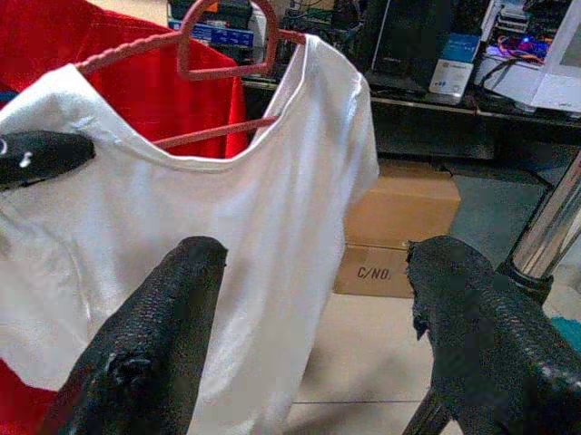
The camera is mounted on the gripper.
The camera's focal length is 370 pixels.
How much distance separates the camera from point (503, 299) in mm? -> 69
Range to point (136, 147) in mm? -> 223
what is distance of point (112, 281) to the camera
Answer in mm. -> 235
